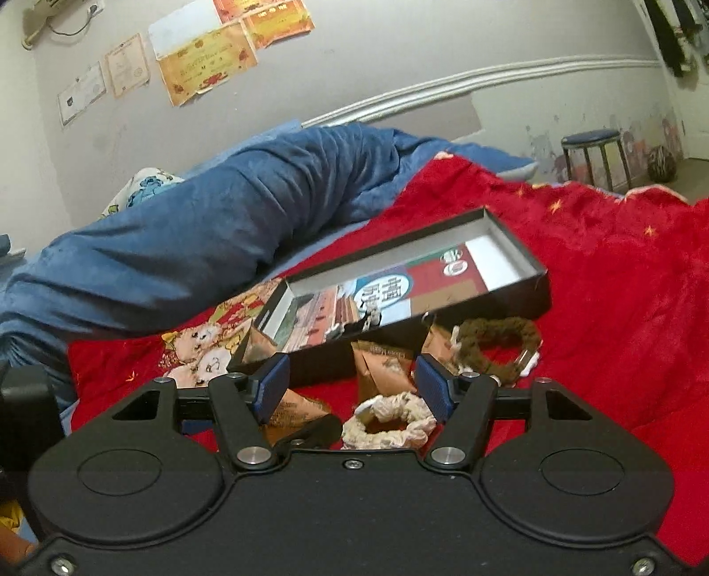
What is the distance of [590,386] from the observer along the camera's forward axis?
167mm

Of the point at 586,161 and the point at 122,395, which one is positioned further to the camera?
the point at 586,161

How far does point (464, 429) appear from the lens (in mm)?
65

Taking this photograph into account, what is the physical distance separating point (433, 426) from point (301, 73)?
1.321 meters

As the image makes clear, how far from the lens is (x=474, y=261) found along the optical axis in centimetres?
38.2

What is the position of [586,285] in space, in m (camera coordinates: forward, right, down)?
(0.254, 0.220, 0.006)

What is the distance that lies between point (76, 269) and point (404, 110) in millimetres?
1249

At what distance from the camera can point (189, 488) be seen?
42mm

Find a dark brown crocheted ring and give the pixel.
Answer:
(496, 350)

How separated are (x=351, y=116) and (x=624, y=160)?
1279 mm

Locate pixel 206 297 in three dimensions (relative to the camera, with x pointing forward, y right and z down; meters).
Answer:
(0.671, -0.319, 0.040)

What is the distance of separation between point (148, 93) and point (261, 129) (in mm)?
550

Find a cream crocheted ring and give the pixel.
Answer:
[388, 419]

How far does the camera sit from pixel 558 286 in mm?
271

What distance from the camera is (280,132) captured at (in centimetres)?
113.7

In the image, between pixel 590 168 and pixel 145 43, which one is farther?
pixel 590 168

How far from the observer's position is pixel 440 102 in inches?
48.10

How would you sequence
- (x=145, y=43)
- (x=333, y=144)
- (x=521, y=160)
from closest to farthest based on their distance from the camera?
(x=521, y=160) → (x=333, y=144) → (x=145, y=43)

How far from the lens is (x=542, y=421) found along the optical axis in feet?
0.202
